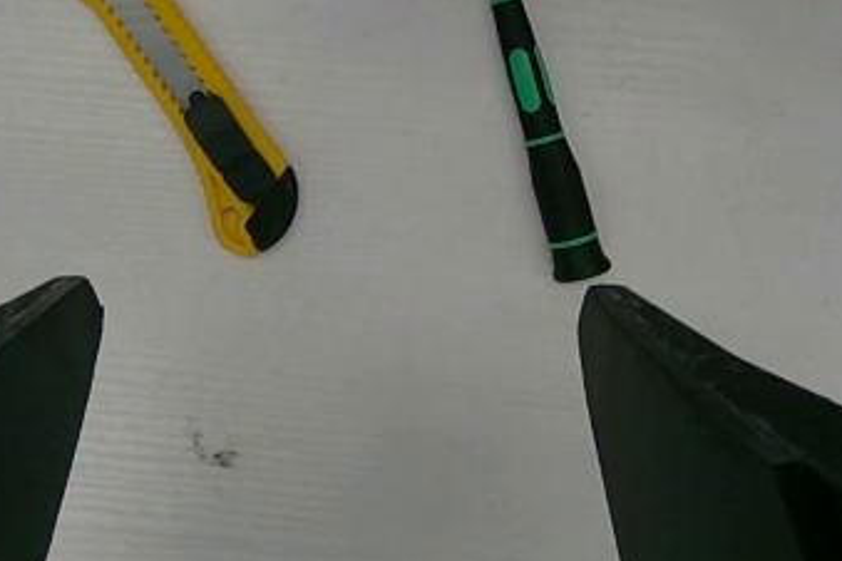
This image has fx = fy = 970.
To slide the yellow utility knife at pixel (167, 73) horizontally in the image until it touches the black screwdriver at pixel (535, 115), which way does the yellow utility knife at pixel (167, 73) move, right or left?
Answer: right
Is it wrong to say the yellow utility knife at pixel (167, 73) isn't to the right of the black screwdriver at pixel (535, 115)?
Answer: no
